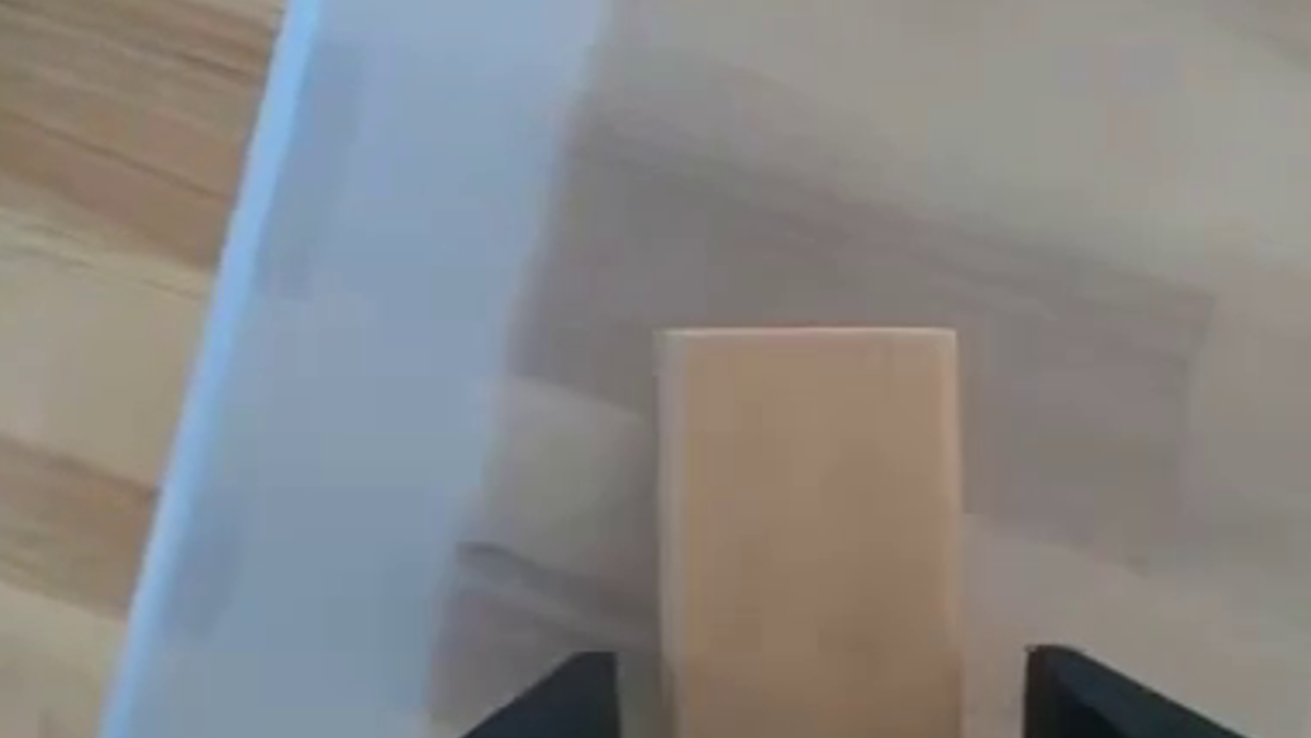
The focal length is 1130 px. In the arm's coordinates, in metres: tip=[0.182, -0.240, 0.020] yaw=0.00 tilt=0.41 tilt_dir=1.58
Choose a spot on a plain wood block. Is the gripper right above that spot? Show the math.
Plain wood block: pixel (812, 415)
Spot straight below the gripper: (836, 692)
Offset right in the image ≈ -0.002 m
Offset up in the image ≈ 0.027 m
Image right, in the arm's axes = (cos(yaw), sin(yaw)) = (cos(0.00), sin(0.00)) = (1.000, 0.000)
Image up, in the arm's axes = (-sin(yaw), cos(yaw)) = (0.000, 1.000)
Move = offset right × image right + offset up × image up = -0.002 × (1.000, 0.000) + 0.027 × (0.000, 1.000) = (-0.002, 0.027) m
New position = tip + move = (0.182, -0.240) + (-0.002, 0.027) = (0.180, -0.213) m
Distance to move = √((-0.002)² + 0.027²) = 0.027 m
Lined up (within 0.02 m)? 0.027 ≥ 0.02, so no
